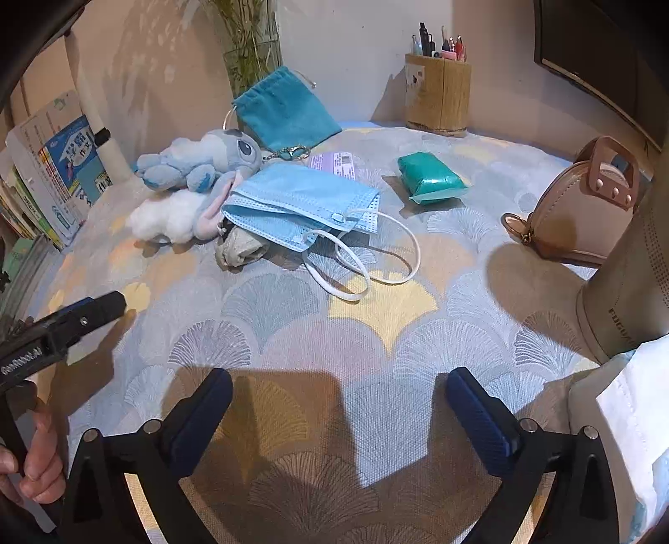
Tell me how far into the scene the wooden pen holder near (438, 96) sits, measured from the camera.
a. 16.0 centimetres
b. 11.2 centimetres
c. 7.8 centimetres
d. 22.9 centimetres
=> d
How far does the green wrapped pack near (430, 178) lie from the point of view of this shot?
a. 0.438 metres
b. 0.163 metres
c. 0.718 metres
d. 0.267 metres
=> b
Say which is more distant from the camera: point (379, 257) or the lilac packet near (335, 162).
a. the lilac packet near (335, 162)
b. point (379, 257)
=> a
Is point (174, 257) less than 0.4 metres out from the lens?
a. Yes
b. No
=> a
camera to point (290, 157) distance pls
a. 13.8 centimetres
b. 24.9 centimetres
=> b
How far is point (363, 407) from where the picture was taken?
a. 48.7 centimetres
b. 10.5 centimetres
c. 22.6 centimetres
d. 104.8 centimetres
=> b
